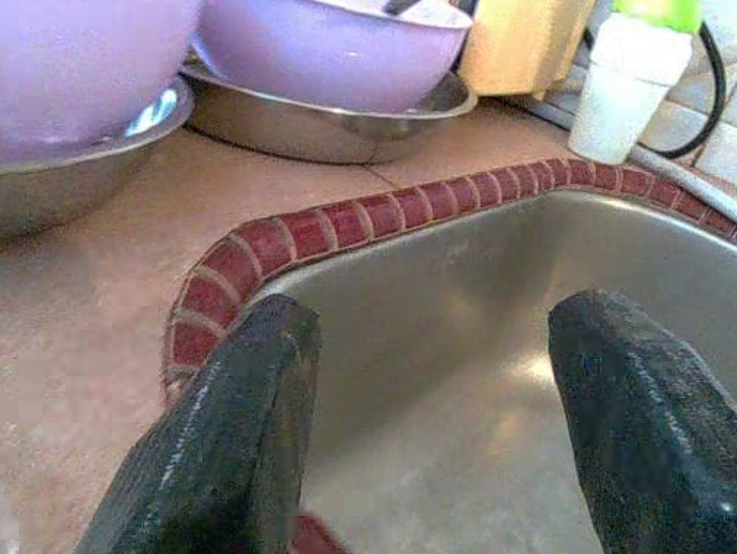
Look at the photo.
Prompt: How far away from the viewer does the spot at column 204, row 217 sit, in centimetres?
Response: about 19.5 cm

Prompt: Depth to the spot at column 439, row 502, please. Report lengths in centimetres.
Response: about 31.3 cm

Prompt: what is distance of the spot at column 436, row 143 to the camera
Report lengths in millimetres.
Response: about 314 mm

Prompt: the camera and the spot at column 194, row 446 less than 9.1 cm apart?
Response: yes

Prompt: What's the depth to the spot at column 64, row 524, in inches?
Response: about 3.9 in

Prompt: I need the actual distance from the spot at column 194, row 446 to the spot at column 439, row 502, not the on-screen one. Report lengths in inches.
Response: about 10.9 in

